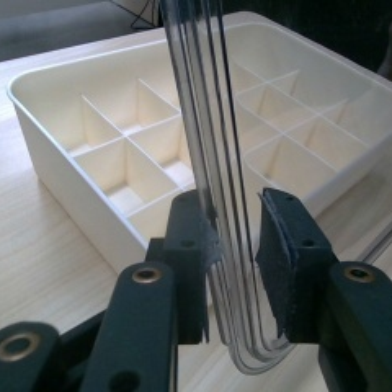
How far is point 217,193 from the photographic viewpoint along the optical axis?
0.09 metres

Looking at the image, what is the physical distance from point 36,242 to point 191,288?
0.657 feet

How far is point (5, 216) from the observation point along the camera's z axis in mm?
256

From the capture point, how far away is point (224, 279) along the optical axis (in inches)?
3.58

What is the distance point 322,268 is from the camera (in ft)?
0.25

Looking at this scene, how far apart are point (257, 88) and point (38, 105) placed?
0.20 meters

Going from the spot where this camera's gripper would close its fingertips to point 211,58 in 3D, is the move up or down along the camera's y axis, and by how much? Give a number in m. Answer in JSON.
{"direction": "up", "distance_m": 0.035}

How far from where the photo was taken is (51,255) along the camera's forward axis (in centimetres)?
24.1

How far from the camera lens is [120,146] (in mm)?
262

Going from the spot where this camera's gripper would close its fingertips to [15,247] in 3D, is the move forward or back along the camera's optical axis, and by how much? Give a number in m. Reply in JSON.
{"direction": "forward", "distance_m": 0.128}

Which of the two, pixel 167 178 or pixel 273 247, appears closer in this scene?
pixel 273 247

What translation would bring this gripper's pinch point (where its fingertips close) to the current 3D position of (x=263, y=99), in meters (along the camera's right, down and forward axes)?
(0.015, -0.043, 0.022)

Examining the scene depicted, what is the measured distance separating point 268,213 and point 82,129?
0.25 m

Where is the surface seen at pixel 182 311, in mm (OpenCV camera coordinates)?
(-3, 26, 80)

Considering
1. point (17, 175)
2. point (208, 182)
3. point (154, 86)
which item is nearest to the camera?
point (208, 182)

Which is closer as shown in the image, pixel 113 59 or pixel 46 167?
pixel 46 167

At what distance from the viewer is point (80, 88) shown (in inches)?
11.17

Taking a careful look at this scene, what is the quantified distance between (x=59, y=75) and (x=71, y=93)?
18 millimetres

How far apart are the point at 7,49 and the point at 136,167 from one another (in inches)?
68.45

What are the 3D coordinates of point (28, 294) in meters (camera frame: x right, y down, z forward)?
(-0.104, 0.062, 0.220)

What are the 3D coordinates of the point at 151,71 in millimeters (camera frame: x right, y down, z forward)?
(-41, -115, 324)

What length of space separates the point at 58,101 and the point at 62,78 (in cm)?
1.8

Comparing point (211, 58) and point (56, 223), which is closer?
point (211, 58)

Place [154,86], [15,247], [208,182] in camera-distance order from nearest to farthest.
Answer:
[208,182] → [15,247] → [154,86]

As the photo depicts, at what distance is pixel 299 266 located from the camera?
3.02 inches

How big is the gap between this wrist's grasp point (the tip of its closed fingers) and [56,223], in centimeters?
18.6

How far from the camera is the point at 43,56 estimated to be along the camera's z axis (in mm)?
416
